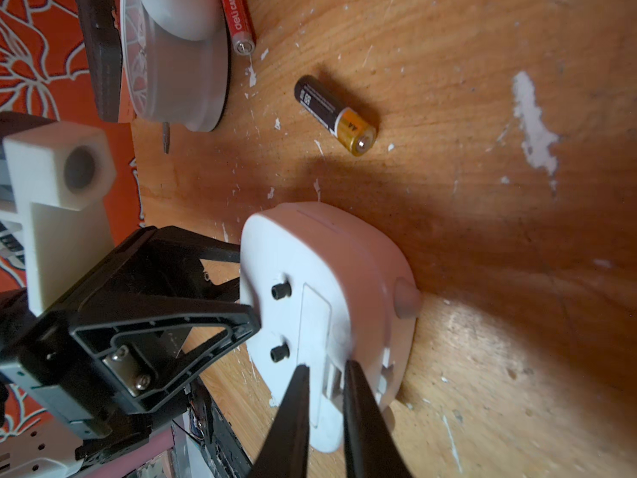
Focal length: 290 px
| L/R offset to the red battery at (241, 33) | Left: 5.7cm. |
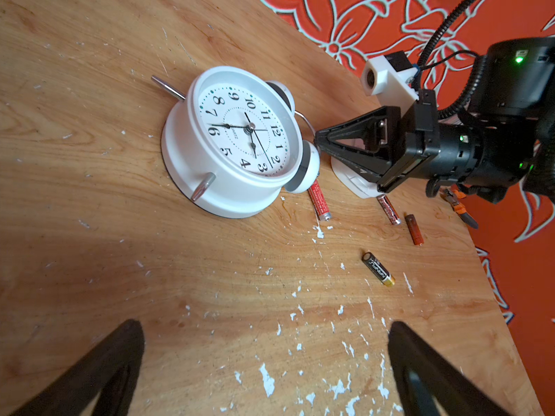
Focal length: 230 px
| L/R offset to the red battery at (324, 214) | Right: 5.9cm. |
